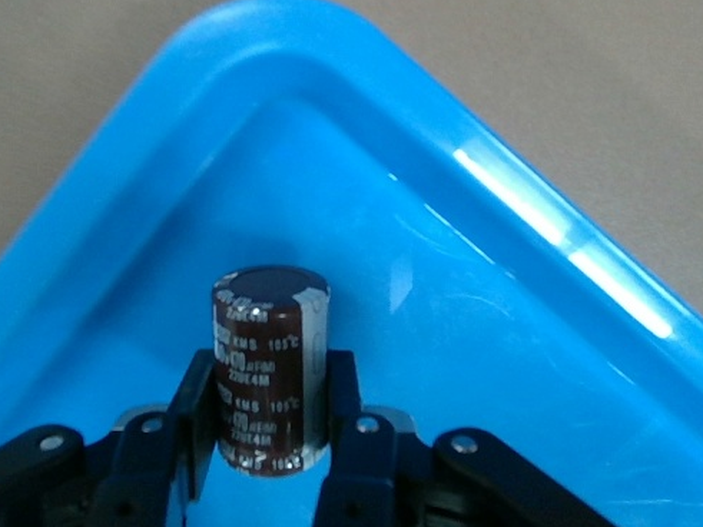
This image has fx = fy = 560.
1. How wide do my fingers need to spread to hold the dark brown electrolytic capacitor at (268, 328)?
Roughly 2.8 cm.
2. I need the length of the dark brown electrolytic capacitor at (268, 328).
Roughly 5.1 cm.
